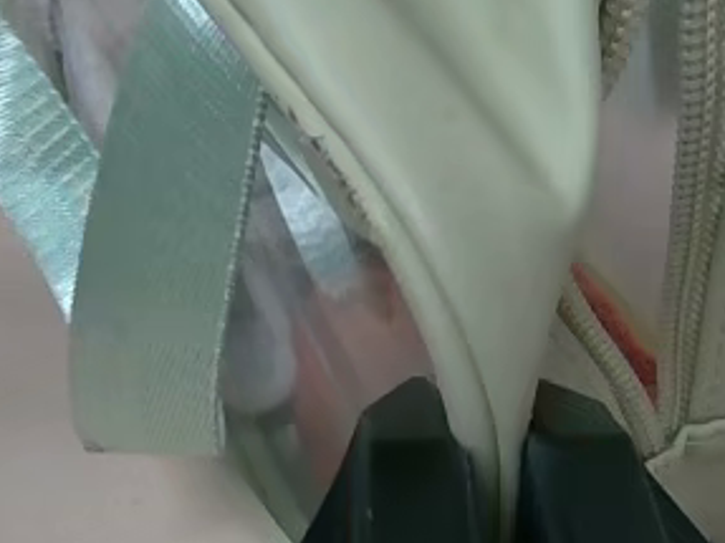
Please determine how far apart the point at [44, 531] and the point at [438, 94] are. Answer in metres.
0.153 m
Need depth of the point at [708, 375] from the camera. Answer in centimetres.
11.8 cm
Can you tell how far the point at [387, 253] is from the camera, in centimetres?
8.0 cm
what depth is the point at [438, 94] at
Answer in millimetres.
87 mm
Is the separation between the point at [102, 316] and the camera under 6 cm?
no
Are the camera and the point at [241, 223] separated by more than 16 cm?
no
